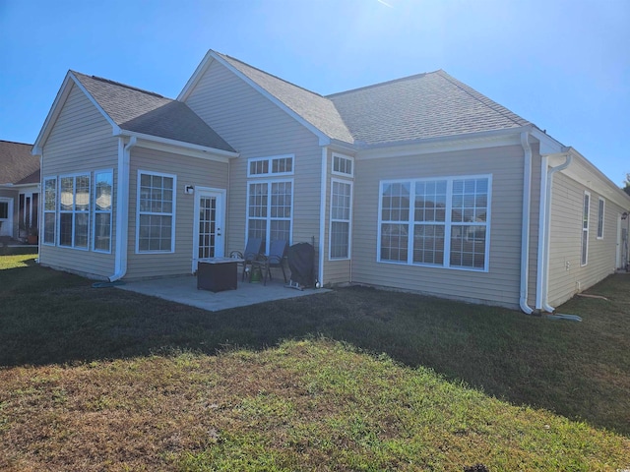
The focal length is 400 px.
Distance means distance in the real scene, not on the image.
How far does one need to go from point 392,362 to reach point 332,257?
4.61 m

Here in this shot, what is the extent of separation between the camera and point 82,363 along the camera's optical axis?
3.97 meters

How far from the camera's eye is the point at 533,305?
6.88 m

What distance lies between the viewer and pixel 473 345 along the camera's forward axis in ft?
16.4

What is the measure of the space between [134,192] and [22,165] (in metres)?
16.8

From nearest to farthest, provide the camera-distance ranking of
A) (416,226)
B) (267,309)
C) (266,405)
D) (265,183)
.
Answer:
(266,405) → (267,309) → (416,226) → (265,183)

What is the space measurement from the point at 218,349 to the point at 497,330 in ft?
12.7

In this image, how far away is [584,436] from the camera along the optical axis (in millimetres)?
2945

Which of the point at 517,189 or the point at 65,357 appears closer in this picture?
the point at 65,357

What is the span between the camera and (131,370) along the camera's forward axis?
151 inches

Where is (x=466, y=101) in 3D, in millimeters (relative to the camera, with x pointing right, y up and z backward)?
(3416, 3038, -9047)

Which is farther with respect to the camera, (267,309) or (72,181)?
(72,181)

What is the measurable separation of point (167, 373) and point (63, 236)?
8.31m

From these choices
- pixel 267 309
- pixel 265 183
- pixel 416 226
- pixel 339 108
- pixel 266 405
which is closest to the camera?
pixel 266 405

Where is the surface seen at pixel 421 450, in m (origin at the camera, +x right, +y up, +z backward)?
(0.70, -1.42, -2.64)

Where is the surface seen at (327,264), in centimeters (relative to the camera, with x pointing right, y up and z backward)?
(27, -61, -870)

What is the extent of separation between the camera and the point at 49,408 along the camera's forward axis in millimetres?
3051

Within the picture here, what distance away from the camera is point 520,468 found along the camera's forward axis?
2494 millimetres

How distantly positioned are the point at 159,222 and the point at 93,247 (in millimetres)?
1690

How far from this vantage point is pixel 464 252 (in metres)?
7.65

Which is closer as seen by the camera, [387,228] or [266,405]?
[266,405]

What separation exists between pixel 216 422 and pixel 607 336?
5630mm

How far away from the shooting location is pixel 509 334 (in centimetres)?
551
